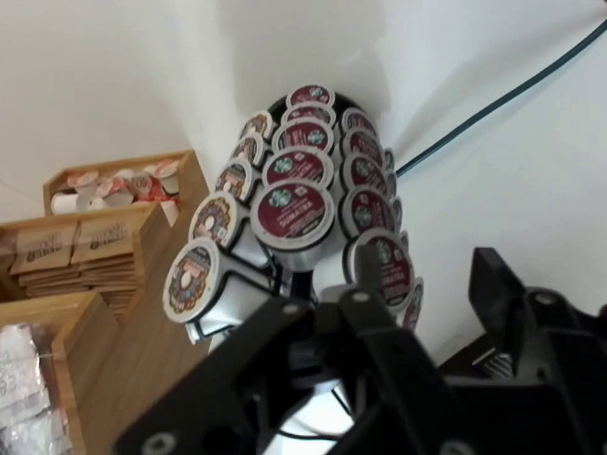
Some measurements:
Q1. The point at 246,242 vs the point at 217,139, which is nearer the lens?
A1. It's the point at 246,242.

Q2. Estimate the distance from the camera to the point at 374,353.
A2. 9.4 centimeters from the camera.

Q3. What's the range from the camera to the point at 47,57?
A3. That's 53.7 centimeters.

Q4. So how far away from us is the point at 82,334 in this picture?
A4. 32.5 centimeters, roughly.

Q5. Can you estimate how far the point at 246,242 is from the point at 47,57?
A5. Somewhere around 40.3 centimeters.

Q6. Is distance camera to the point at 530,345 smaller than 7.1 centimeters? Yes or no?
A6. no

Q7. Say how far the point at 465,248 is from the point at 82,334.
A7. Around 48.4 centimeters.

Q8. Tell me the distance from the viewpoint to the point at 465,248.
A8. Maybe 62.9 centimeters.

